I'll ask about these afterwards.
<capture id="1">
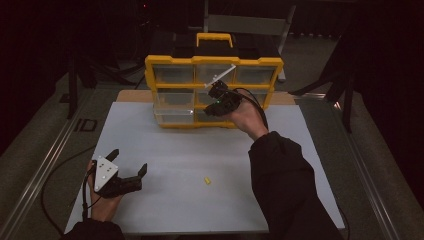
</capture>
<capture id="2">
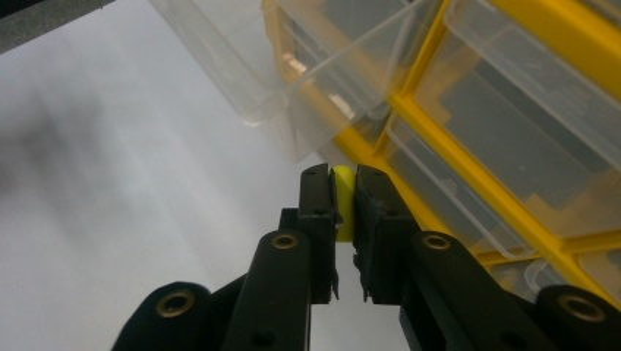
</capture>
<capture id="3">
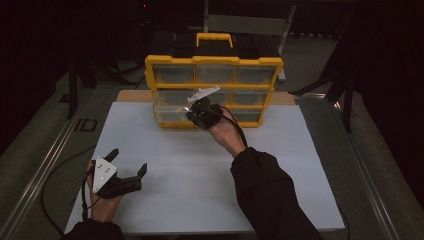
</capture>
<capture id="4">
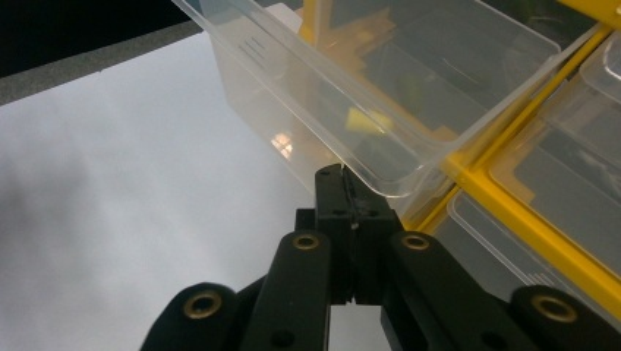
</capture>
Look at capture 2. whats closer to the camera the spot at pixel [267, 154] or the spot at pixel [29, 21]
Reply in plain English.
The spot at pixel [267, 154] is closest.

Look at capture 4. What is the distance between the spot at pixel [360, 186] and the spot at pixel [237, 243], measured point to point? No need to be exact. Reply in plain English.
Around 19 cm.

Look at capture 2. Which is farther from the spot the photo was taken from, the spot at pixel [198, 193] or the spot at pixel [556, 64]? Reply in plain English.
the spot at pixel [198, 193]

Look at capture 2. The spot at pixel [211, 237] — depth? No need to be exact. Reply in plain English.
It's about 29 cm away.

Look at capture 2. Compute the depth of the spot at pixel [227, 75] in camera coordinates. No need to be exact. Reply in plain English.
The spot at pixel [227, 75] sits about 12 cm away.

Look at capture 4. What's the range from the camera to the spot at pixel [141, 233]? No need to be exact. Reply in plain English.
It's about 26 cm away.

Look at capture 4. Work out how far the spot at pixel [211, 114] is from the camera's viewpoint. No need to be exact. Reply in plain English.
I'd say 33 cm.

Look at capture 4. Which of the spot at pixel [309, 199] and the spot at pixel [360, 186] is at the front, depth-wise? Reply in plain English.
That's the spot at pixel [360, 186].

